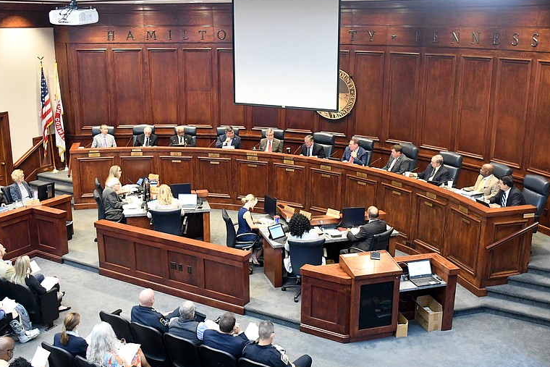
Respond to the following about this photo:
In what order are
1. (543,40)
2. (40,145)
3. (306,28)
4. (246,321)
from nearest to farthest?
(246,321) < (543,40) < (306,28) < (40,145)

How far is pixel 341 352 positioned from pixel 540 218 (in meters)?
4.79

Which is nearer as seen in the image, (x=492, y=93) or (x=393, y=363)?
(x=393, y=363)

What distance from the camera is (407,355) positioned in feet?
23.7

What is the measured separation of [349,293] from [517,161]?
477 centimetres

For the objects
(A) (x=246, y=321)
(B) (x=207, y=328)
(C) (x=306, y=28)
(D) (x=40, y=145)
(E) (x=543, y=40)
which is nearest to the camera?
(B) (x=207, y=328)

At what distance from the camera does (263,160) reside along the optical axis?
11.6m

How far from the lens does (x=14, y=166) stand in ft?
43.3

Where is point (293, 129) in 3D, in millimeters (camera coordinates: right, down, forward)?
(399, -1158, 13399)

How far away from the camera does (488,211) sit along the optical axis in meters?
7.99

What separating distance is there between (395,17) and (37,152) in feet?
27.0

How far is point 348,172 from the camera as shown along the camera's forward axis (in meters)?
10.7

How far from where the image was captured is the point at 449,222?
8.90m

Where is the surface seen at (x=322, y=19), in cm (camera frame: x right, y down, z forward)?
(86, -298, 1127)

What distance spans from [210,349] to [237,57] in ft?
25.9

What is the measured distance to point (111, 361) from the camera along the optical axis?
573 centimetres

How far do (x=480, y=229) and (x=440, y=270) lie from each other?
925mm

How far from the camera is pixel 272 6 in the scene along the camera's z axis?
11828 millimetres

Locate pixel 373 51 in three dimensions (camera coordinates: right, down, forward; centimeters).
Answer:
(193, -261, 1223)

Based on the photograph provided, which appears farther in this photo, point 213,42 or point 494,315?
point 213,42

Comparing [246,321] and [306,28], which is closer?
[246,321]

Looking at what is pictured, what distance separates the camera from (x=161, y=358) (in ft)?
21.3

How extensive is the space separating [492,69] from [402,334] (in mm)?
5278
